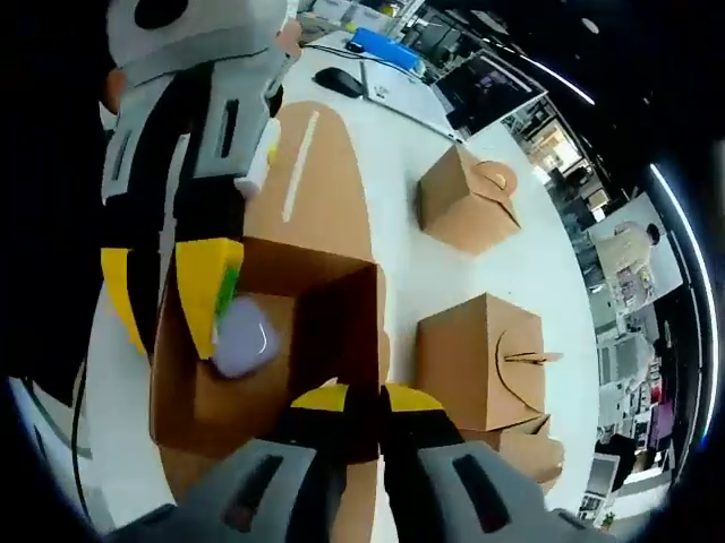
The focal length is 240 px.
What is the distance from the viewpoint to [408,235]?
260 millimetres

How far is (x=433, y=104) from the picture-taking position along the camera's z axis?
0.49 meters

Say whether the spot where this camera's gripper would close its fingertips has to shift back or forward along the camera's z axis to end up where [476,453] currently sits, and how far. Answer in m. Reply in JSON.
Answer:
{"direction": "back", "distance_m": 0.079}

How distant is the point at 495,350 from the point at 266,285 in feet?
0.51

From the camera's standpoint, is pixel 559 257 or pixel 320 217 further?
pixel 559 257

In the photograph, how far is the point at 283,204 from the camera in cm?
10.5

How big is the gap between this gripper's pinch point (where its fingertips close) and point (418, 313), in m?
0.11

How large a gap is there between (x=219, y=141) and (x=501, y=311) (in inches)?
7.65

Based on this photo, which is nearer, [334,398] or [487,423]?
[334,398]

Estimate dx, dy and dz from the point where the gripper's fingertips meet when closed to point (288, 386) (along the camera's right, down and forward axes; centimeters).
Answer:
(-6.4, 2.2, 1.3)

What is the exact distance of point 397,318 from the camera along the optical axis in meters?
0.21

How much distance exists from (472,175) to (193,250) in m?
0.25

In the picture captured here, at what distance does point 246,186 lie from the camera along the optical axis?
7.8 centimetres

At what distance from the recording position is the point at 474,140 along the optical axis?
54.2 cm

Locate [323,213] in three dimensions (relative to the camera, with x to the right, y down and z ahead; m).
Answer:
(-0.021, -0.029, 0.112)

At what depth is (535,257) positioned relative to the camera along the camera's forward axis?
0.42 m

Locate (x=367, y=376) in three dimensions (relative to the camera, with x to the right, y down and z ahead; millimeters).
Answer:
(0, 50, 107)

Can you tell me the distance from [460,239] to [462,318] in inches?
5.35

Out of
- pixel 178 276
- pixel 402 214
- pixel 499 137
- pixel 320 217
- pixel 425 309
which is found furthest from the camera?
pixel 499 137

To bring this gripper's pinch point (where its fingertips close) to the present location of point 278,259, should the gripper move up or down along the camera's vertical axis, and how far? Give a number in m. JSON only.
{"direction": "up", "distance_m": 0.062}

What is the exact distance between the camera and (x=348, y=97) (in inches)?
13.57

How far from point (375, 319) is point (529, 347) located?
135mm

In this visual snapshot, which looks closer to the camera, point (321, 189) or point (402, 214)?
point (321, 189)

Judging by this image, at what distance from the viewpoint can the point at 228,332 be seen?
4.99 inches

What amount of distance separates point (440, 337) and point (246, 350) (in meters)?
0.15

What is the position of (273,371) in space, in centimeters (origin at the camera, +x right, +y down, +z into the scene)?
(-6.2, 6.6, 14.0)

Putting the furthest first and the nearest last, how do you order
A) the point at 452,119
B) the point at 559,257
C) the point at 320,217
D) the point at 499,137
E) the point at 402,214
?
the point at 499,137, the point at 559,257, the point at 452,119, the point at 402,214, the point at 320,217
